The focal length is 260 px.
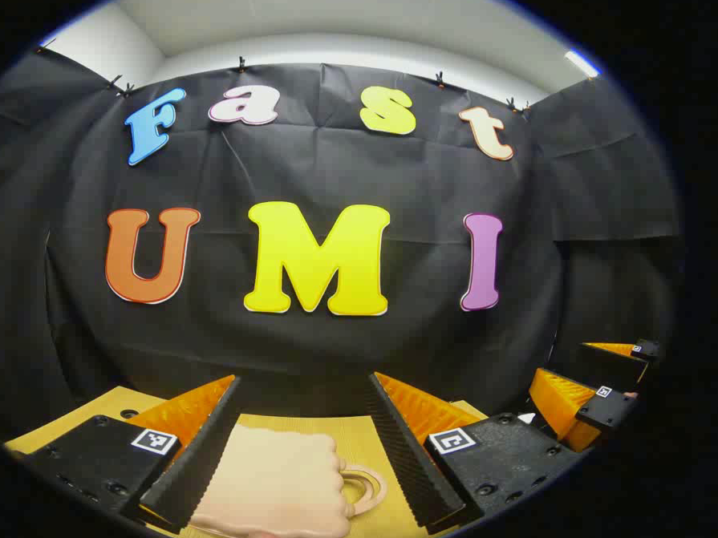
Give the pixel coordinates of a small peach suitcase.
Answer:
[273, 483]

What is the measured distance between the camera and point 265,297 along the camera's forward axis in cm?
56.4

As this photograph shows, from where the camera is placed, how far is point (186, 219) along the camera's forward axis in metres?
0.542

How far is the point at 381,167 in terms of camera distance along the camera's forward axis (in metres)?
0.660

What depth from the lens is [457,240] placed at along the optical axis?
68.9 centimetres

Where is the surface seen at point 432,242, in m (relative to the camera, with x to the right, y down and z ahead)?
(0.198, -0.079, 0.669)

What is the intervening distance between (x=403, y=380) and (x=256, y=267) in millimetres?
513

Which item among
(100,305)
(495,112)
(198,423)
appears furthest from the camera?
(495,112)

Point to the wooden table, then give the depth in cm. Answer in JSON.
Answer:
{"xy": [361, 438], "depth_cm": 50.4}

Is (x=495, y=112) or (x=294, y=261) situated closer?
(x=294, y=261)

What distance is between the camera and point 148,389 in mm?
472

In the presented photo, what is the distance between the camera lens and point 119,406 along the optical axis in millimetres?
351

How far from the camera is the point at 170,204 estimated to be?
539 mm

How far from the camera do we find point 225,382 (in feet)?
0.378

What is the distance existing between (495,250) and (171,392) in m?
1.058

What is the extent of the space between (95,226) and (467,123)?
4.384 feet

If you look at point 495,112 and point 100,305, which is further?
point 495,112

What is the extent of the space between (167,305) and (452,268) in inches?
30.08

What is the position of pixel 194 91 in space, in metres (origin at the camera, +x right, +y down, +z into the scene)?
(-0.539, -0.741, 0.561)
